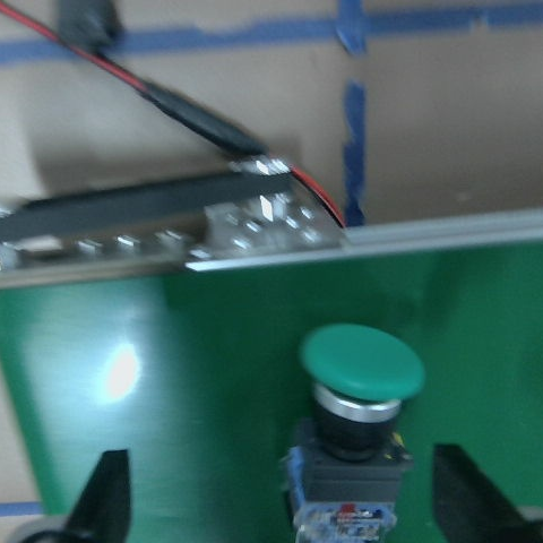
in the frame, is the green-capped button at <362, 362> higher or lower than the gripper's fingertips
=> Higher
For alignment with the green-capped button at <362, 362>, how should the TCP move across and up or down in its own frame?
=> Right 1.2 inches, then up 1.0 inches
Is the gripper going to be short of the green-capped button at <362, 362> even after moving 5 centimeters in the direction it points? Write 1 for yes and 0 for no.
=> 0
